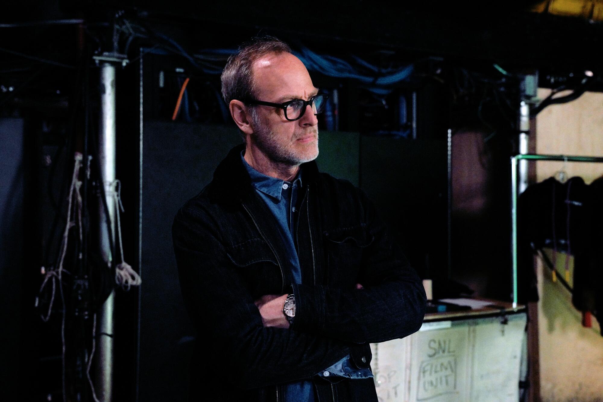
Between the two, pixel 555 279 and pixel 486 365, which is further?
pixel 555 279

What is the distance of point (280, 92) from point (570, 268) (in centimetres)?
364

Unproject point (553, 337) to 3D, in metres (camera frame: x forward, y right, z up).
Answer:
(4.19, 1.90, -1.03)

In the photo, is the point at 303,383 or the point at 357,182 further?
the point at 357,182

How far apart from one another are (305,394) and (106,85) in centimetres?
200

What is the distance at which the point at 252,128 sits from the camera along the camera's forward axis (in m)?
1.53

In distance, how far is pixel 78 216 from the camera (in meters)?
2.79

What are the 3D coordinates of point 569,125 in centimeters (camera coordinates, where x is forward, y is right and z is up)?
(435, 210, 59)

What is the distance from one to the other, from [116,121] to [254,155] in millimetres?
1922

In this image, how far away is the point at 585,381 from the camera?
4316 mm

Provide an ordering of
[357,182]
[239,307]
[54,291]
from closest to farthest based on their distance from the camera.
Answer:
1. [239,307]
2. [54,291]
3. [357,182]

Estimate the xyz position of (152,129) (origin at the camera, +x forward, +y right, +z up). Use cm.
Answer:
(292, -78, 38)

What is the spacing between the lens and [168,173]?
9.71 ft

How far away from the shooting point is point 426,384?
2.97 m

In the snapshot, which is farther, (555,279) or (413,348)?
(555,279)

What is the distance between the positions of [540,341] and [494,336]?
3.85 feet

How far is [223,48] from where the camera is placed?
3244mm

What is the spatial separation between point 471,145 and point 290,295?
334 centimetres

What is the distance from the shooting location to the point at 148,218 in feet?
9.53

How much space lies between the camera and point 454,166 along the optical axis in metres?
4.49

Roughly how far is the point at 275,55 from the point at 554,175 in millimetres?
3373

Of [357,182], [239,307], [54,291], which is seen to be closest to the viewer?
[239,307]

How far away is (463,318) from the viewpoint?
306 cm
